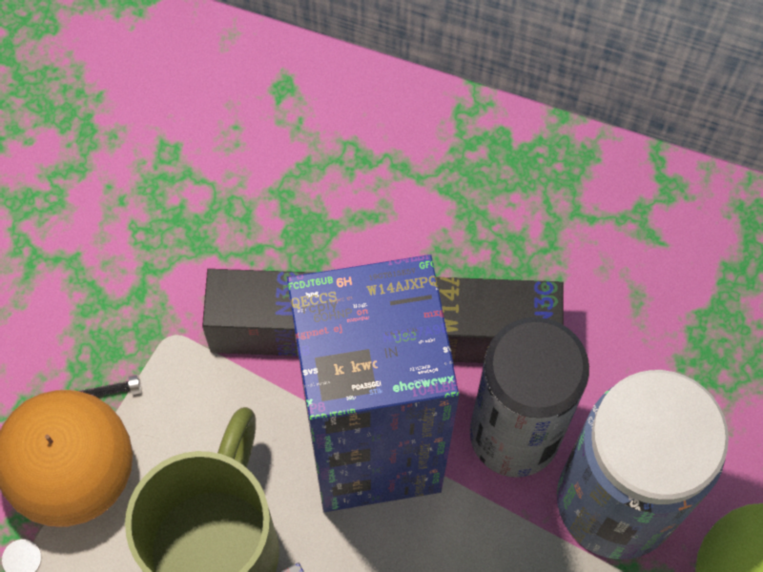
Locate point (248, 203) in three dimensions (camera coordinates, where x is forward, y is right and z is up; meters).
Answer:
(0.937, -0.082, 0.051)

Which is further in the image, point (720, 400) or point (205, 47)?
point (205, 47)

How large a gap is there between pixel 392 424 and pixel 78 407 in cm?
20.1

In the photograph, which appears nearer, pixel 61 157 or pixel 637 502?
pixel 637 502

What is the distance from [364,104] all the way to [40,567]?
34.6cm

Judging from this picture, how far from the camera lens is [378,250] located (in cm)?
92.6

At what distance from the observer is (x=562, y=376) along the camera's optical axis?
758mm

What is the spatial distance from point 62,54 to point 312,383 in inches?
15.13

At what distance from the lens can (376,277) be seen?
708 mm

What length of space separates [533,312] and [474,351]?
44 mm

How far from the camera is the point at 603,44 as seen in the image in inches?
42.73

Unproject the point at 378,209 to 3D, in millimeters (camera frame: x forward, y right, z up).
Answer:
(936, -2, 47)

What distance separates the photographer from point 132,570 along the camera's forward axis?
0.86 m

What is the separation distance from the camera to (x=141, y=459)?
34.58 inches

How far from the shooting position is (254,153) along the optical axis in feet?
3.11

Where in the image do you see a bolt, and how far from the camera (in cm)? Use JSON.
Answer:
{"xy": [117, 387], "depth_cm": 88.6}

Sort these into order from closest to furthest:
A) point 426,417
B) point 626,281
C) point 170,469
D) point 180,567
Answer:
1. point 426,417
2. point 170,469
3. point 180,567
4. point 626,281

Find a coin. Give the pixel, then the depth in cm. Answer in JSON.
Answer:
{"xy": [21, 557], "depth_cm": 85.6}

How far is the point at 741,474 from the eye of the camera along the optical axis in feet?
2.88
